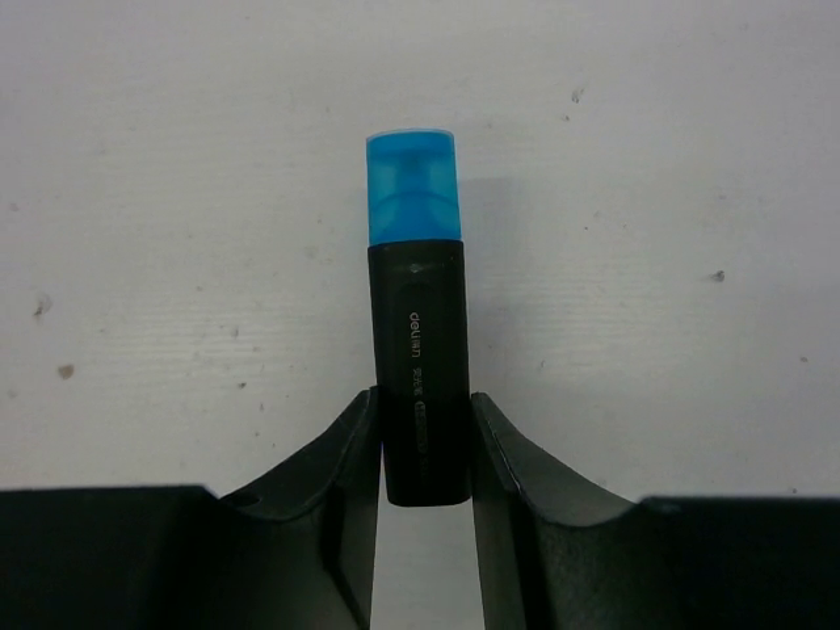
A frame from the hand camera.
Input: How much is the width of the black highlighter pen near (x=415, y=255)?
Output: My estimate is 25 millimeters.
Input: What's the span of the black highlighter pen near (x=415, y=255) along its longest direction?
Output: It's about 101 millimeters long.
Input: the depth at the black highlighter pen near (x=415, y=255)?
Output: Estimated at 135 millimeters.
